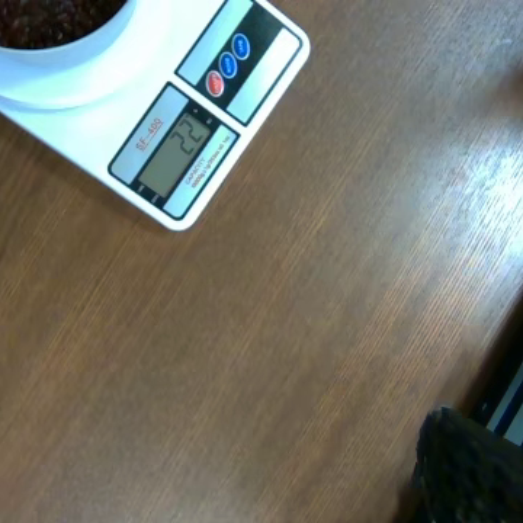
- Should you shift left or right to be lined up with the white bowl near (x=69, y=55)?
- I'd say left.
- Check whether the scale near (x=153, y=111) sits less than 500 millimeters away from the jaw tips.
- Yes
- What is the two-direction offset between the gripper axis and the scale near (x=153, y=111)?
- It's 33 millimeters left and 28 millimeters up.
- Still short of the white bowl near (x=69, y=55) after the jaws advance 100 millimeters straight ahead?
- Yes
